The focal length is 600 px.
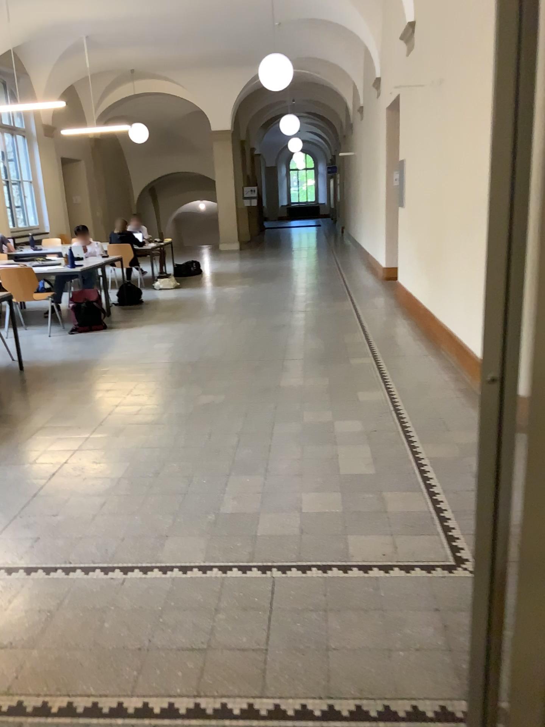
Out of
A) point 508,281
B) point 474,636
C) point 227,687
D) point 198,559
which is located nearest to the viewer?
point 508,281

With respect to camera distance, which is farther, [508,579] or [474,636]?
[474,636]

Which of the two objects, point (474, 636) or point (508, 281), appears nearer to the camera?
point (508, 281)

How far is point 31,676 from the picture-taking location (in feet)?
6.36

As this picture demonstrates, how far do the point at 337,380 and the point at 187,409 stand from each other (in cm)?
123

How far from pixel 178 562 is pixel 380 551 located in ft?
2.78

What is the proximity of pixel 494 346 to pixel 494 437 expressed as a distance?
19cm

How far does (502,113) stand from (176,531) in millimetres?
2275

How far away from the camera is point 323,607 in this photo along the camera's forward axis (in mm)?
2207

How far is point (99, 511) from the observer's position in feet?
9.77

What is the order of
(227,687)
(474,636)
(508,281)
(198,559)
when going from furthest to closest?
1. (198,559)
2. (227,687)
3. (474,636)
4. (508,281)

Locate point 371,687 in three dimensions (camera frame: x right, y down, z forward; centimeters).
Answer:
(31, 101, 185)

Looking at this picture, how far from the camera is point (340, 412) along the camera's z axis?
4184 millimetres

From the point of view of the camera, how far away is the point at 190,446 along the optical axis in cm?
372

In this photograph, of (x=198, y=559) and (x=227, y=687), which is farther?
(x=198, y=559)

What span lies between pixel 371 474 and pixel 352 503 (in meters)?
0.33

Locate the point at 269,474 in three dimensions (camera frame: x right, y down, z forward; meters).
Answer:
(-0.01, 0.65, 3.31)

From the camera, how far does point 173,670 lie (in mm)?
1942

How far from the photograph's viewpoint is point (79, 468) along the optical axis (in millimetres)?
3463

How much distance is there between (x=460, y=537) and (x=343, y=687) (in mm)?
980

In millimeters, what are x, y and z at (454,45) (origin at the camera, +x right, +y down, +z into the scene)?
(1430, -2424, 4727)

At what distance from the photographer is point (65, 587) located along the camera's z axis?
2391 millimetres

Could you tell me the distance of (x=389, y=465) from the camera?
11.0 feet
